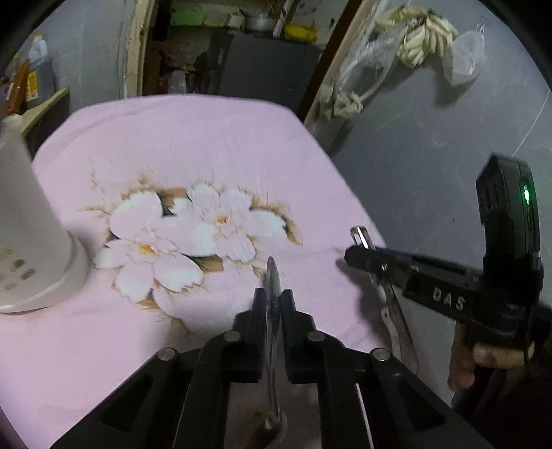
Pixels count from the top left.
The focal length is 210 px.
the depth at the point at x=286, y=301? The distance between the lens and the point at x=286, y=301 is 4.2 in.
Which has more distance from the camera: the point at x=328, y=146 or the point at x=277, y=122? Of the point at x=277, y=122 and the point at x=328, y=146, the one sitting further away is the point at x=328, y=146.
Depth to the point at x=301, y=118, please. The point at x=301, y=118 appears at a camera distance of 33.1 in.
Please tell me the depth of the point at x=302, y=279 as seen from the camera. The z-distance from the camera to the point at x=302, y=279 is 6.8 in.
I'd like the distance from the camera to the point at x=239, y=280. The camera sees the point at x=239, y=280 at a depth of 6.2 in.
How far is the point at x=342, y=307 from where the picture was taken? The camera is separated from the point at x=342, y=307 by 6.7 in.
